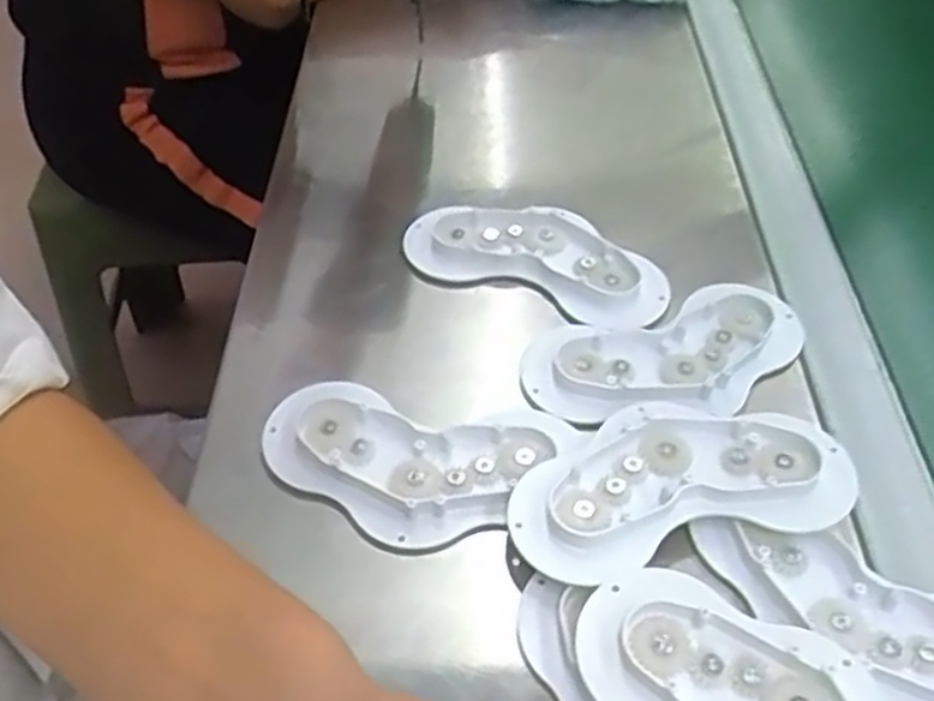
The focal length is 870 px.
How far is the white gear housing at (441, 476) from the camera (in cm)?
39.8
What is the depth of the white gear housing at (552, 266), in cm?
49.1
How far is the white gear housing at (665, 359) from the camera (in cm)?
44.1
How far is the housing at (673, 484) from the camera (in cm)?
37.4
